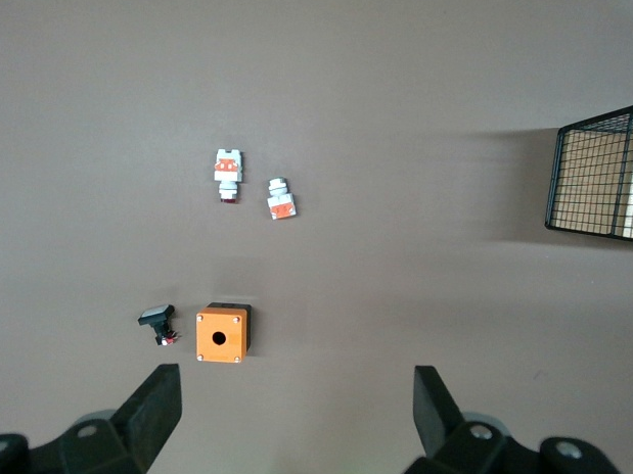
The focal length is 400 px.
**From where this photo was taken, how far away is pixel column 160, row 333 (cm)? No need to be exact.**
Looks like 66 centimetres.

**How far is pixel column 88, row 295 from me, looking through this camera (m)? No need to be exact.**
It's 0.69 metres away.

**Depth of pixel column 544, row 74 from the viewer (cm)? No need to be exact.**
Somewhere near 60 centimetres.

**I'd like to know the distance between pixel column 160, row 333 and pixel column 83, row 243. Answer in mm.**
About 203 millimetres apart.

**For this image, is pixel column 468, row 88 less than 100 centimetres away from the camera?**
yes

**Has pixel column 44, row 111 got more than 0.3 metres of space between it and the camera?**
yes

